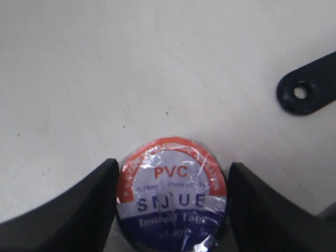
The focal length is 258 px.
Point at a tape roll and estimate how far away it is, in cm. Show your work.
Location: (171, 194)
Endpoints: (116, 194), (227, 194)
Span in pixels = 227 − 116 = 111 px
Physical span ≈ 4.6 cm
Distance = focal length × physical span / span in pixels = 258 × 4.6 / 111 = 10.7 cm
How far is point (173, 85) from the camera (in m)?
0.15
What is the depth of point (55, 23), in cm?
15.6
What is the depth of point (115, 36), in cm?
15.5
